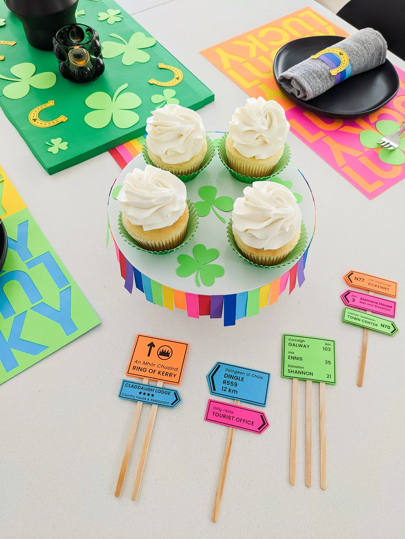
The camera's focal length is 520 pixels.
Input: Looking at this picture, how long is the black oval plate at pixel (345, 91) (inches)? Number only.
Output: 7.0
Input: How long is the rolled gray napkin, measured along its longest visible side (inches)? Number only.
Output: 6.2
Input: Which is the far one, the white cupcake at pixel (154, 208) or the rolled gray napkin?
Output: rolled gray napkin
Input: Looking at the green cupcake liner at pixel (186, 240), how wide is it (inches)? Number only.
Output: 3.0
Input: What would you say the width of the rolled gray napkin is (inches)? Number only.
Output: 2.0
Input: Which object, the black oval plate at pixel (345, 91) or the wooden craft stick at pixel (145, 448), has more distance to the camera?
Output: black oval plate
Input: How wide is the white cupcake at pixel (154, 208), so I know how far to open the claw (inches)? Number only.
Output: 2.5
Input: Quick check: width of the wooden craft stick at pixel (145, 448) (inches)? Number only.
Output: 0.2
